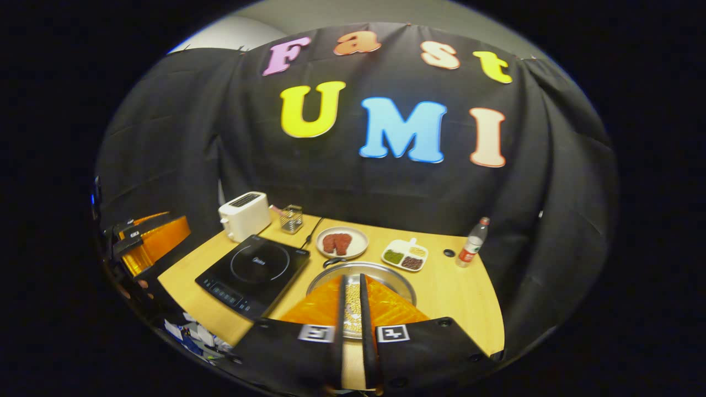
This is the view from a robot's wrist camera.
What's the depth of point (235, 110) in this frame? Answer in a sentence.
The distance between the lens and point (235, 110) is 69cm.
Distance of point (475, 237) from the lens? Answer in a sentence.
Point (475, 237) is at a depth of 49cm.
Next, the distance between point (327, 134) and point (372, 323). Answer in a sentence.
The actual distance between point (327, 134) and point (372, 323) is close to 81cm.
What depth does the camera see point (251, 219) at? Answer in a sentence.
In camera coordinates, point (251, 219) has a depth of 65cm.
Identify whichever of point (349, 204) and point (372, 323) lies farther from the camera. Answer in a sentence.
Given point (349, 204) and point (372, 323), the farther one from the lens is point (349, 204).
